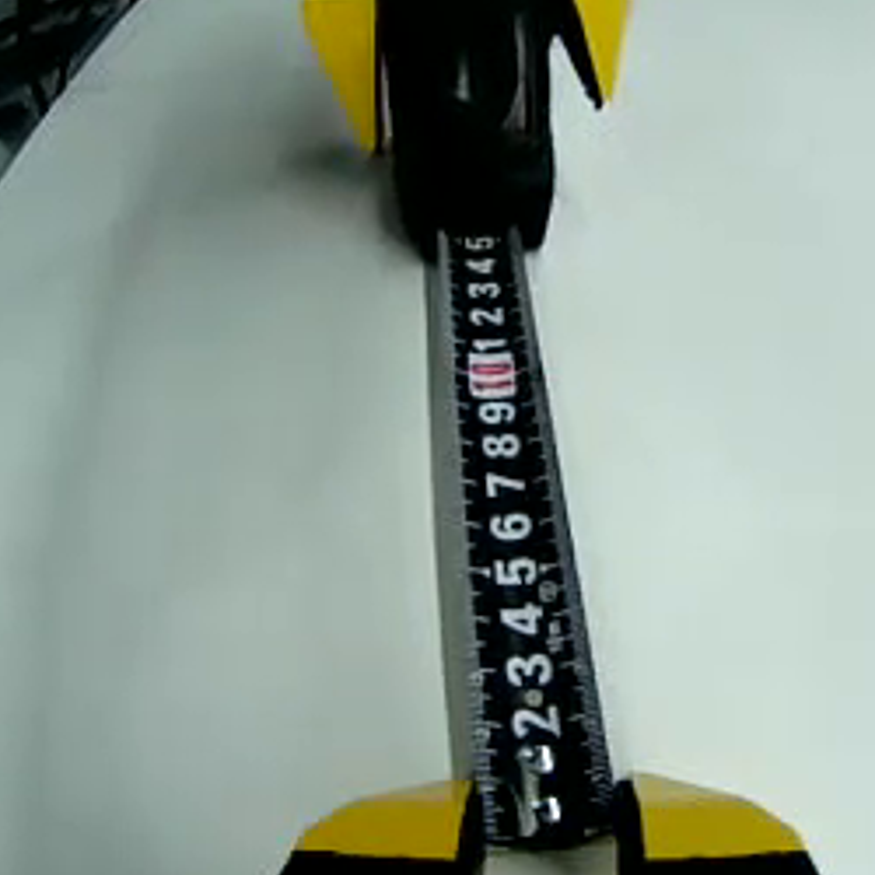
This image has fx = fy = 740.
Input: How wide is the tape measure, so I know how far to open the claw?
Output: approximately 22 millimetres
Input: How far away from the viewer does the tape measure sit?
Output: approximately 127 millimetres
